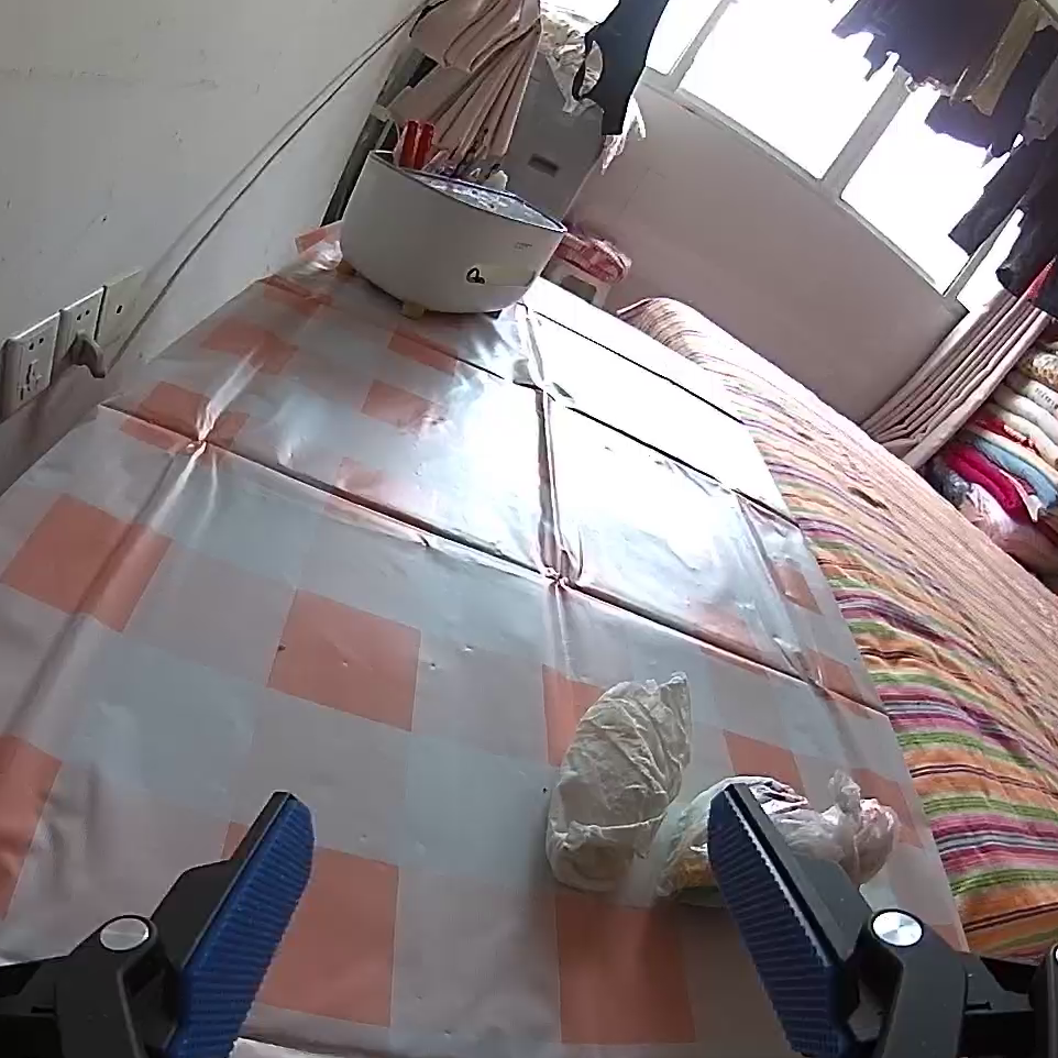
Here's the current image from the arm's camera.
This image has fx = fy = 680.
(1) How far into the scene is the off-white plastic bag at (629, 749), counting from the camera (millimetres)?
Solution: 248 millimetres
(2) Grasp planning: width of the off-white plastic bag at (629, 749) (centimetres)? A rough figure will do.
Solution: 5 centimetres
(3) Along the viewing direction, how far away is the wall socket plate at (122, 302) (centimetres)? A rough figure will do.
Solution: 62 centimetres
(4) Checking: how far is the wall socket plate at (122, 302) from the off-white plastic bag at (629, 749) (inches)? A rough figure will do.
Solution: 29 inches
